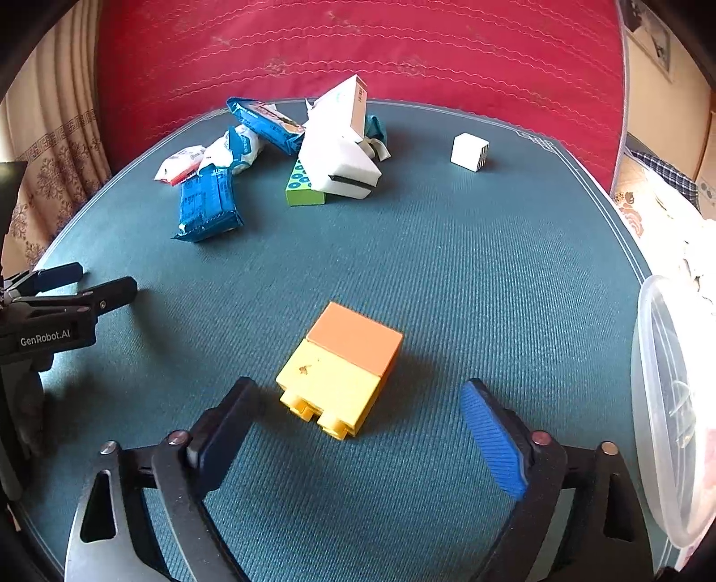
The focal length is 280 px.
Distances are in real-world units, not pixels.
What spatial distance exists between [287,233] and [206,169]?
121mm

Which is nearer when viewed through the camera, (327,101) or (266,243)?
(266,243)

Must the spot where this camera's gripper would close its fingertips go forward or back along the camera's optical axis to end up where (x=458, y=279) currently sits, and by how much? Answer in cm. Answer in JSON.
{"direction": "forward", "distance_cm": 2.9}

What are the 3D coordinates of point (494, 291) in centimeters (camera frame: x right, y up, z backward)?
(8.3, 0.7, -15.3)

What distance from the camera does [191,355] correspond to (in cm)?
12.6

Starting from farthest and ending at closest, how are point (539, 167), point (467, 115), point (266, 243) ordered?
point (467, 115), point (539, 167), point (266, 243)

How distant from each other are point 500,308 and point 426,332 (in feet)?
0.166

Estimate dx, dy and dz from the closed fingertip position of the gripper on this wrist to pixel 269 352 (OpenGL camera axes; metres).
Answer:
(-0.045, 0.013, 0.000)

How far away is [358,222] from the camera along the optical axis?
18.9cm

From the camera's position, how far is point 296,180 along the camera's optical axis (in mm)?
198

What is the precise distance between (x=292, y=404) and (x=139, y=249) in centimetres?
20.2

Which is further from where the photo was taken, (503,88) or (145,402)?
(503,88)

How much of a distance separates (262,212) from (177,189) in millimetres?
138

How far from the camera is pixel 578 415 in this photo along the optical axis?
0.104 m

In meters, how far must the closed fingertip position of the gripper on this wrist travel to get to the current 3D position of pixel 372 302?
0.042

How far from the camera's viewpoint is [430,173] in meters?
0.238

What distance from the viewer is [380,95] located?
0.492m

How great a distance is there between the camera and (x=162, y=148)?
1.101 feet

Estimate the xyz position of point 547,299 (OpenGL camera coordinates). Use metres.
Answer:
(0.124, 0.003, -0.150)

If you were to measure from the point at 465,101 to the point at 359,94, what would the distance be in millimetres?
431

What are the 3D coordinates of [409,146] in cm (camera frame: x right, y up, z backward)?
(5.9, 18.1, -27.8)

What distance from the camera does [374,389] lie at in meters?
0.091

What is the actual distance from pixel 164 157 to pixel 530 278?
0.489 meters

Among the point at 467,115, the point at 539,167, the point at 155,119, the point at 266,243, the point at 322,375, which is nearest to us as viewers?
the point at 322,375

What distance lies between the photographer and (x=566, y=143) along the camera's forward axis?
45.7cm

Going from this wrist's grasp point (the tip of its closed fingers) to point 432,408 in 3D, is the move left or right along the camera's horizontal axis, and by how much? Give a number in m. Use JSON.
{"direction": "right", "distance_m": 0.032}

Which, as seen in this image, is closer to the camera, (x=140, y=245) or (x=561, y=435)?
(x=561, y=435)
